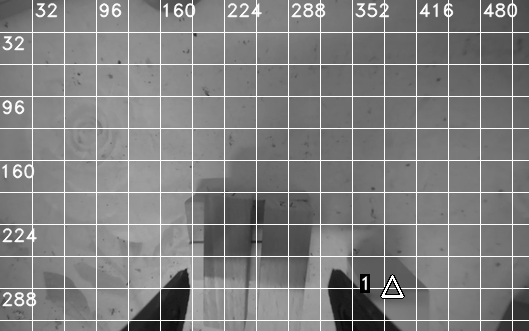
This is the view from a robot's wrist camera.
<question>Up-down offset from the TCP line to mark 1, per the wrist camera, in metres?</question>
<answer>0.005 m down</answer>
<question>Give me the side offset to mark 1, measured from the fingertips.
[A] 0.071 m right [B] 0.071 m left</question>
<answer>A</answer>
